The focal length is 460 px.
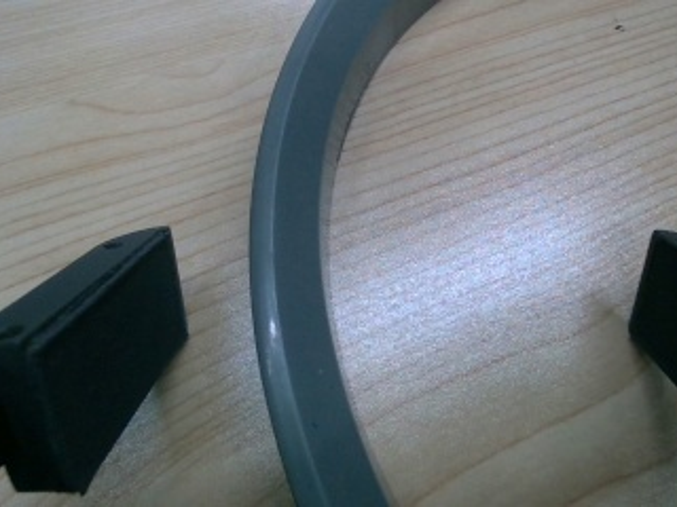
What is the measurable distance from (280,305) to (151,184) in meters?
0.057

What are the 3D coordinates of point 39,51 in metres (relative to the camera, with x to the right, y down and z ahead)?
(-0.081, -0.055, 0.132)

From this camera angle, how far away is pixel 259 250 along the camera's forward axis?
79 mm

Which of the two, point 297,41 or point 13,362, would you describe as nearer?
point 13,362

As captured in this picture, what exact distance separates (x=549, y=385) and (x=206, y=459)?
0.224 ft

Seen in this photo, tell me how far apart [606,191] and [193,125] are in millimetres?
103

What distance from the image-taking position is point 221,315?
10.0 cm

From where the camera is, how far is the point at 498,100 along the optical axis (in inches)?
4.61

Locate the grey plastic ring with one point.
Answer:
(290,263)

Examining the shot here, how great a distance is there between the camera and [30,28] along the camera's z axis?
0.136 m

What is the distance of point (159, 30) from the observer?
133 mm

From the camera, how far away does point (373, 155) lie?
0.113 m

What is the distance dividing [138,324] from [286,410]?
0.027 meters

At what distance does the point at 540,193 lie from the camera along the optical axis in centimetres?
10.6

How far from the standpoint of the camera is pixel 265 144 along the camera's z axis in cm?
8.8

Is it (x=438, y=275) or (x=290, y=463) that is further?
(x=438, y=275)

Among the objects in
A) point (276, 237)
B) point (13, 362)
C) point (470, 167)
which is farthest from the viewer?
point (470, 167)

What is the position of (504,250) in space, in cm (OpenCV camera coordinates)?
(3.8, -0.1, 10.1)
